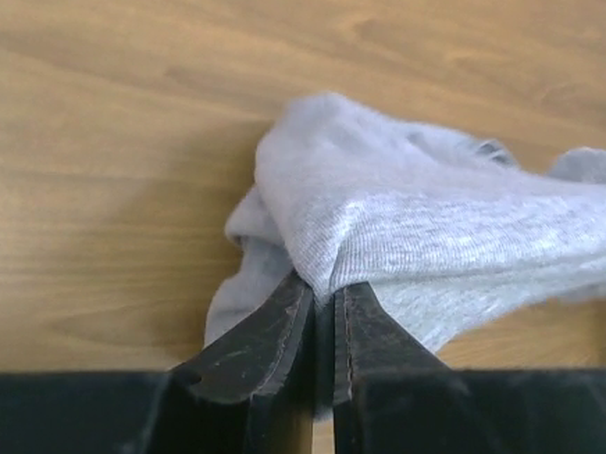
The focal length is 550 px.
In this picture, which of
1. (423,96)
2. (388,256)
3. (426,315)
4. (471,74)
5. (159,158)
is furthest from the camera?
(471,74)

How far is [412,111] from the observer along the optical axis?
433 millimetres

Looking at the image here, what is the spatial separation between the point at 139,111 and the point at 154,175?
38 millimetres

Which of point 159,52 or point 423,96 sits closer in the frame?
point 159,52

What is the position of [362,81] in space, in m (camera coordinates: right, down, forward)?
(0.045, -0.111, 0.409)

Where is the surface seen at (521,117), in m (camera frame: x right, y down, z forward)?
(0.213, -0.107, 0.511)

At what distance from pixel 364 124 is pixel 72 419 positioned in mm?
295

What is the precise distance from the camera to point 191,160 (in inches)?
13.04

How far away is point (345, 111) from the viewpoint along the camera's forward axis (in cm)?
31.1

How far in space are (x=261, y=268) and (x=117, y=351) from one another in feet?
0.320

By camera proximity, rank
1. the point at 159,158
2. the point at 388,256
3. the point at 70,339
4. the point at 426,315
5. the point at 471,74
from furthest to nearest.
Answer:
the point at 471,74
the point at 159,158
the point at 70,339
the point at 426,315
the point at 388,256

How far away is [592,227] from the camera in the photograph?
0.180m

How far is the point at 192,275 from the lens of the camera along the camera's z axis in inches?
12.75

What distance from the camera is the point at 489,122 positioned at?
1.586 ft

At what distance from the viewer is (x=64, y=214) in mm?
293

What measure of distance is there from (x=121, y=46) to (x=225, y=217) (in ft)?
0.377

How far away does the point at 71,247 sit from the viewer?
292 millimetres

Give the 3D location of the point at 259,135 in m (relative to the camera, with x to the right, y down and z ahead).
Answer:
(-0.028, -0.060, 0.358)

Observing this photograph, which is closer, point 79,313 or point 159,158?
point 79,313

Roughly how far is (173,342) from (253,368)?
0.248 metres

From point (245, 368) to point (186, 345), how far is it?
25.0 centimetres

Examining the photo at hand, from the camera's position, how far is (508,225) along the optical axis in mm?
168

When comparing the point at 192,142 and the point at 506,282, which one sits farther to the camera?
the point at 192,142
